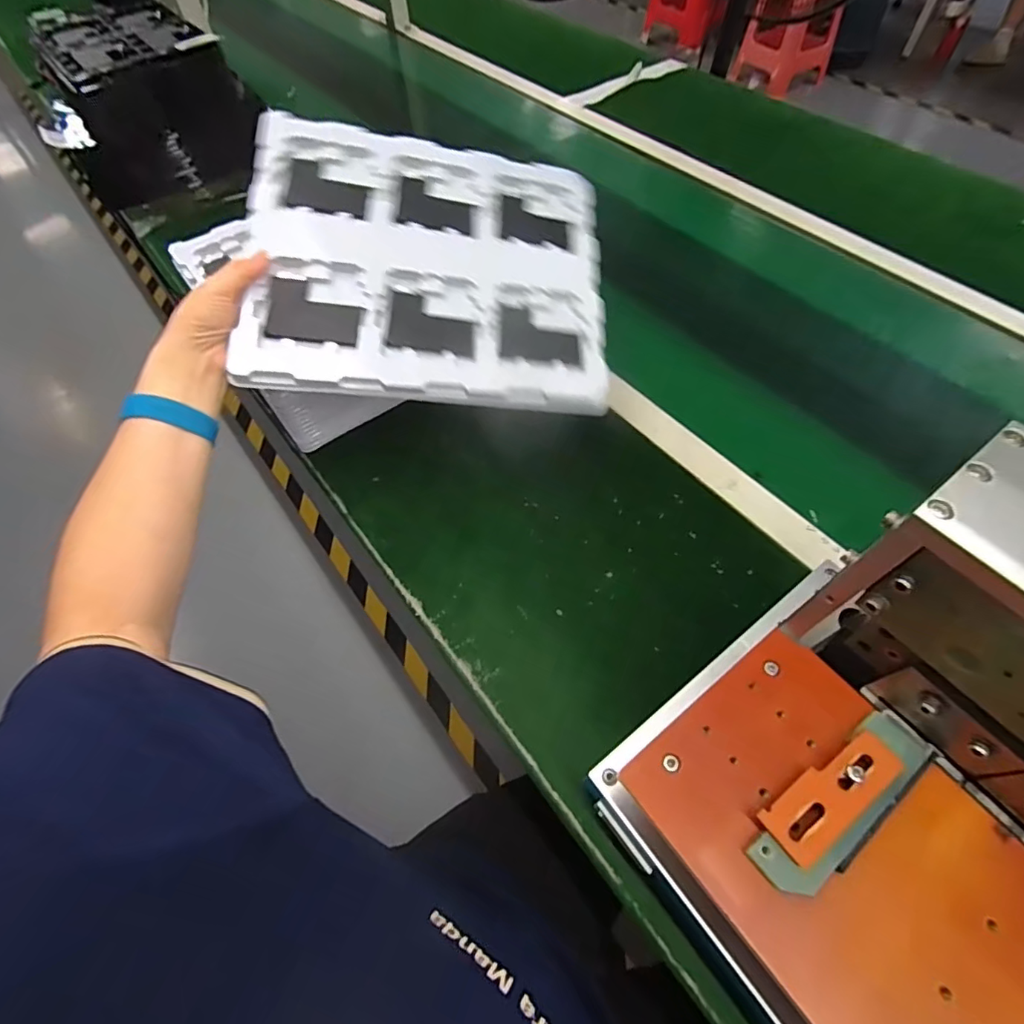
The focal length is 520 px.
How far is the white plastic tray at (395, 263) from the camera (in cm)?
49.0
